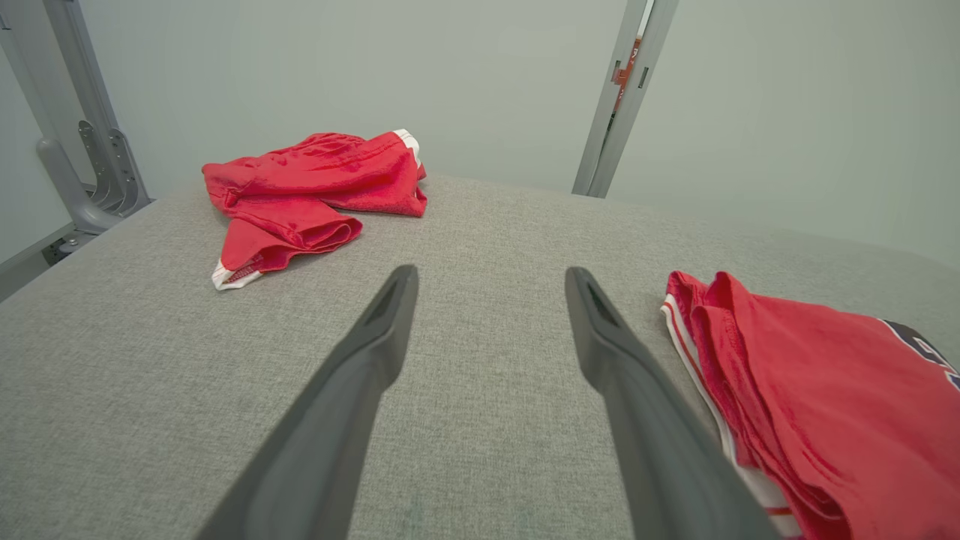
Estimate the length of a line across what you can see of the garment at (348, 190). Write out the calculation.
True span ≈ 16.8 cm
Opposite edges: (229, 224), (424, 169)
Span in pixels = √((424 − 229)² + (224 − 169)²) = 203 px
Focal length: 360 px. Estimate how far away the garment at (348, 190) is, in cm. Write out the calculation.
Depth = focal length × true span ÷ span in pixels = 360 × 16.8 ÷ 203 = 29.8 cm
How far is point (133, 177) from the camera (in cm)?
76.4
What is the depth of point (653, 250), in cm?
35.3
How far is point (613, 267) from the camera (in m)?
0.32
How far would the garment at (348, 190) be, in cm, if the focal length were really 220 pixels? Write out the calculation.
Depth = focal length × true span ÷ span in pixels = 220 × 16.8 ÷ 203 = 18.2 cm
